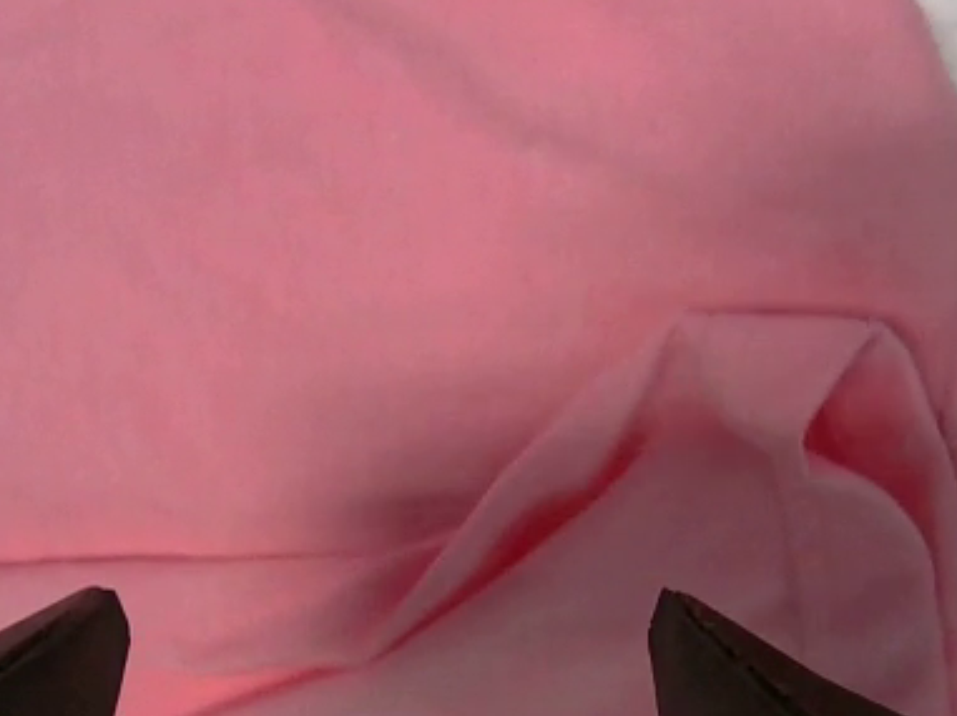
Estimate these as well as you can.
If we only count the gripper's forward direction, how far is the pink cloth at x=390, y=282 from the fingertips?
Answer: approx. 7.0 centimeters
